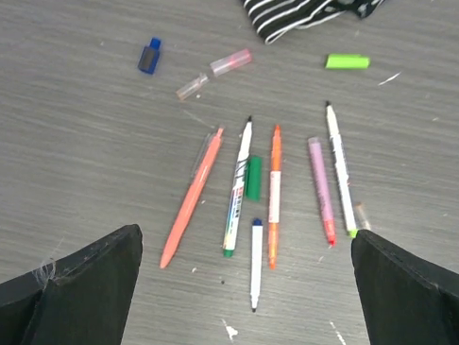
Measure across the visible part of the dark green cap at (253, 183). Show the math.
True size ≈ 4.2 cm
Endpoints: (252, 200), (255, 156)
Size in pixels = √((255 − 252)² + (200 − 156)²) = 44 px
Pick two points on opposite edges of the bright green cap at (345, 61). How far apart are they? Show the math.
True size ≈ 4.2 cm
Endpoints: (327, 61), (369, 61)
Size in pixels = 369 − 327 = 42 px
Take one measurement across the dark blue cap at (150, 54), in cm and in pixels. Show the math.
True size ≈ 3.5 cm
Endpoints: (145, 71), (156, 37)
Size in pixels = √((156 − 145)² + (71 − 37)²) = 36 px
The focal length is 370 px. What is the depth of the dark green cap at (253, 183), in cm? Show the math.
Depth = focal length × true size / size in pixels = 370 × 4.2 / 44 = 35.3 cm
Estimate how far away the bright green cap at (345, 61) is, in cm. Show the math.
Depth = focal length × true size / size in pixels = 370 × 4.2 / 42 = 37.0 cm
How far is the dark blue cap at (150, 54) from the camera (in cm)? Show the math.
Depth = focal length × true size / size in pixels = 370 × 3.5 / 36 = 36.0 cm
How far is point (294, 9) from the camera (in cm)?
34.4
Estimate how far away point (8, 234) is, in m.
0.346
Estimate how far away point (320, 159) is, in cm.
35.2
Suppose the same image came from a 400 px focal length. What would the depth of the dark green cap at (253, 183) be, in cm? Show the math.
Depth = focal length × true size / size in pixels = 400 × 4.2 / 44 = 38.2 cm
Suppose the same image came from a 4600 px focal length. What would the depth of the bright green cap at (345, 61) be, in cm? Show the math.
Depth = focal length × true size / size in pixels = 4600 × 4.2 / 42 = 460.0 cm
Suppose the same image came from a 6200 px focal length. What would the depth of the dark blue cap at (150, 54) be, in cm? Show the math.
Depth = focal length × true size / size in pixels = 6200 × 3.5 / 36 = 602.8 cm
